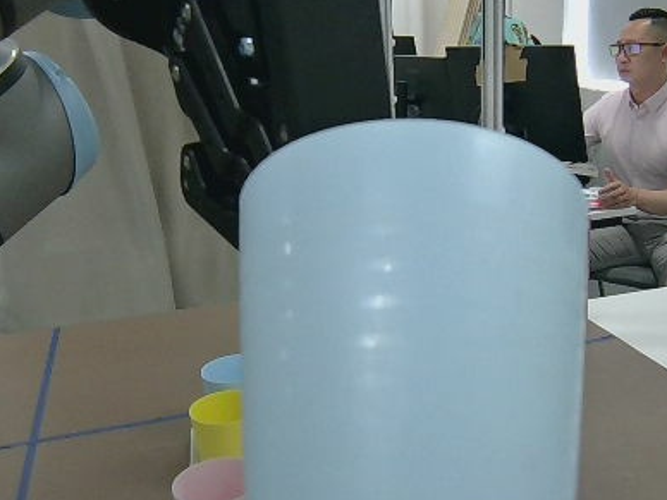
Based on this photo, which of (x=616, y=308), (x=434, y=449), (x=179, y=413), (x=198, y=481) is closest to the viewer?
(x=434, y=449)

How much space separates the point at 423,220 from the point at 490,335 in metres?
0.03

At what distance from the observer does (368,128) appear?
0.517ft

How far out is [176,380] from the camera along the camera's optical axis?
3.625 ft

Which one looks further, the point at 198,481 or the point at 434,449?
the point at 198,481

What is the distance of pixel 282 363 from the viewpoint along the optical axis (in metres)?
0.15

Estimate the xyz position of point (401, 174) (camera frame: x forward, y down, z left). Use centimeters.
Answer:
(15.3, -1.5, -1.3)

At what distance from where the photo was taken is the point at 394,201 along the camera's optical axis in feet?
0.50

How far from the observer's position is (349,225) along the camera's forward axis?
0.15 metres

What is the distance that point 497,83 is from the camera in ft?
4.51

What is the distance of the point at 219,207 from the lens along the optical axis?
0.28 m

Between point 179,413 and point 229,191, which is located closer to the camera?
point 229,191

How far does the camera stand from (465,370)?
0.14 meters

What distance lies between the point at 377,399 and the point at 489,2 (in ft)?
4.23

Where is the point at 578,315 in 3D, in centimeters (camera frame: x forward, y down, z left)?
(16.4, 1.4, -5.1)

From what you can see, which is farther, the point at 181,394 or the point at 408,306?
the point at 181,394

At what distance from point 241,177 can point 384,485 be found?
138 millimetres

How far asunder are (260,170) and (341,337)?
45 millimetres

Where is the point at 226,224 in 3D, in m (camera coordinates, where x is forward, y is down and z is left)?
(0.284, -0.009, 0.038)

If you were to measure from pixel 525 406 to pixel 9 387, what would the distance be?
1.10m

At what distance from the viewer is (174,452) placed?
3.022ft

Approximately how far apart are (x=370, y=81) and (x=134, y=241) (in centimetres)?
168.9

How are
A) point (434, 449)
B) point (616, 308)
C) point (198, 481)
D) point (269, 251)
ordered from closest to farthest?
point (434, 449), point (269, 251), point (198, 481), point (616, 308)
